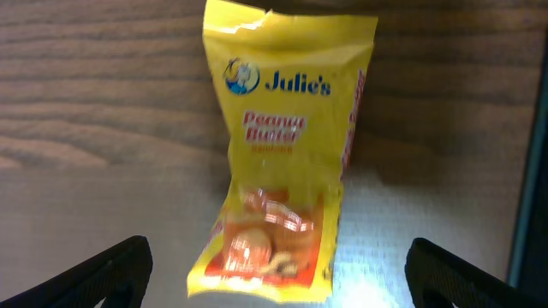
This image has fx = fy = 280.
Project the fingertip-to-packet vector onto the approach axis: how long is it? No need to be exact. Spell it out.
Three centimetres.
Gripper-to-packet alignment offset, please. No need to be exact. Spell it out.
One centimetre to the right, then six centimetres up.
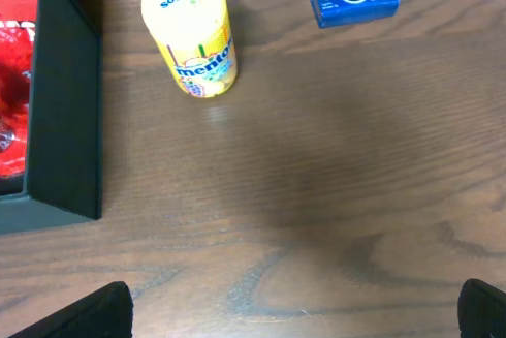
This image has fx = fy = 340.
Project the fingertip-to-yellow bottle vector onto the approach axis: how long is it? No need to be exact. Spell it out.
Seventeen centimetres.
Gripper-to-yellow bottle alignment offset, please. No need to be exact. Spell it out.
Seven centimetres to the left, then seven centimetres up.
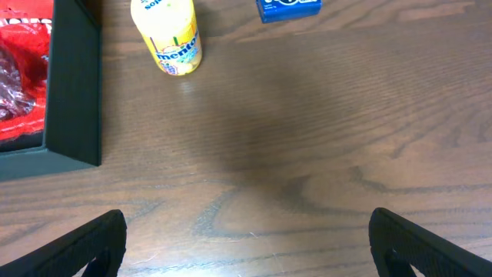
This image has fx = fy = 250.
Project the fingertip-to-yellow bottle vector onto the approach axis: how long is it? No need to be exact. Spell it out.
Seventeen centimetres.
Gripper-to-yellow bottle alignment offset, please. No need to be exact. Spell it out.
Seven centimetres to the left, then eight centimetres up.
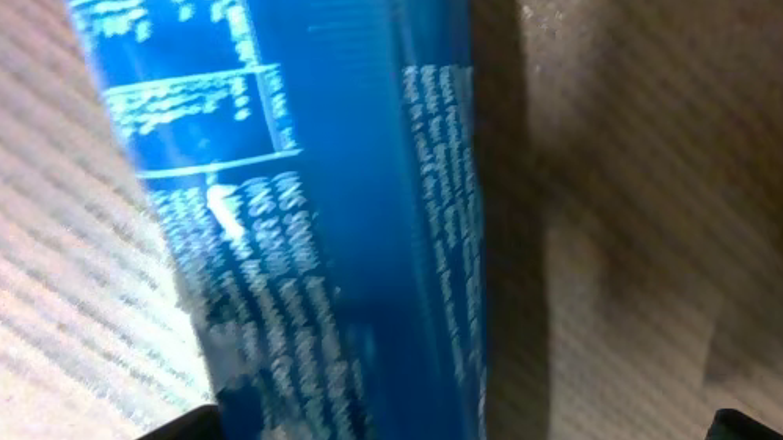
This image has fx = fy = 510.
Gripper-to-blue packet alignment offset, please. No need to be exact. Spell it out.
Two centimetres to the left, then seven centimetres up.
